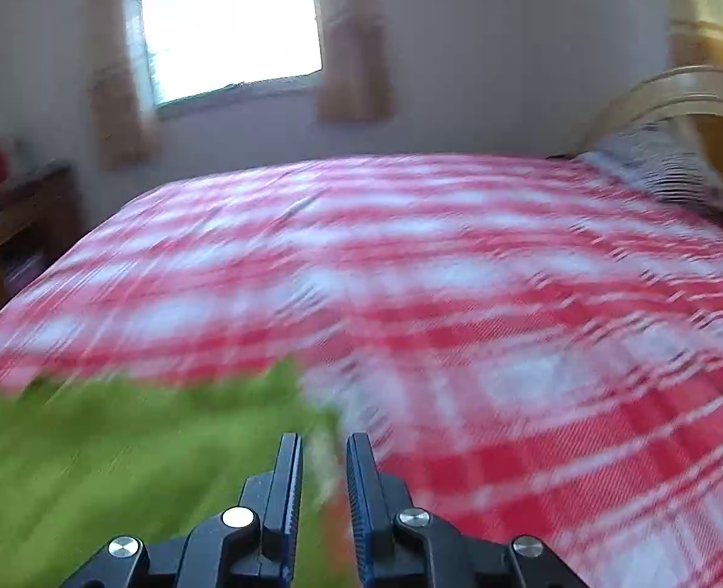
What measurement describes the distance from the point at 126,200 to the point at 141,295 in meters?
1.90

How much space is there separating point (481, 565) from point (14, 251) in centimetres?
225.0

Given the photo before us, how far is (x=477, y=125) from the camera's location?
1907mm

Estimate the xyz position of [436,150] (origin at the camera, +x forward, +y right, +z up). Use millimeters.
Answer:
(1973, 432, 811)

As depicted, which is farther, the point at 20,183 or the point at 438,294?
the point at 20,183

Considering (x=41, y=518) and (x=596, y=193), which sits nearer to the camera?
(x=41, y=518)

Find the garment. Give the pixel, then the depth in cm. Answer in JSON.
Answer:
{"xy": [71, 477], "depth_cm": 17.2}

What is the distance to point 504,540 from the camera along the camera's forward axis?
0.15 m

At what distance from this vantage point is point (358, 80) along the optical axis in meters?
1.68

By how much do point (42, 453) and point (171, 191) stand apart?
3.376ft

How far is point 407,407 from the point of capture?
0.772 ft

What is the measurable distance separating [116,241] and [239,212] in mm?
259

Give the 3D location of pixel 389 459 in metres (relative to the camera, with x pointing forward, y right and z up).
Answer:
(0.198, 0.017, -0.093)

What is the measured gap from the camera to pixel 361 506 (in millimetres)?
78

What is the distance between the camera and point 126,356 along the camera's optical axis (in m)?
0.30

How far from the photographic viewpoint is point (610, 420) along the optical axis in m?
0.21

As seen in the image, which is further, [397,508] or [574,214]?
[574,214]

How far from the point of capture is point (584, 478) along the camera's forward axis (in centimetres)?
17.8

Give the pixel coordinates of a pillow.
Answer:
(665,170)

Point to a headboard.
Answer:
(712, 122)
